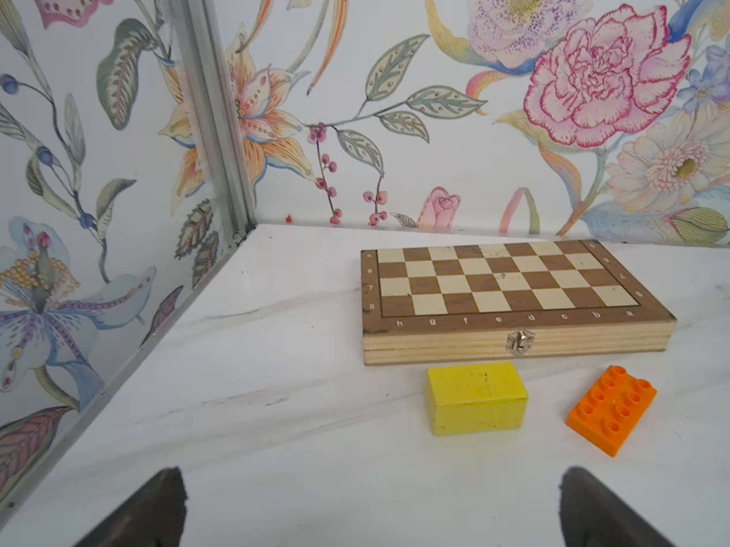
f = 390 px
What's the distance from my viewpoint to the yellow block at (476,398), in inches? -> 9.6 inches.
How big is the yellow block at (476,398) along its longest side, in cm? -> close to 6.3 centimeters
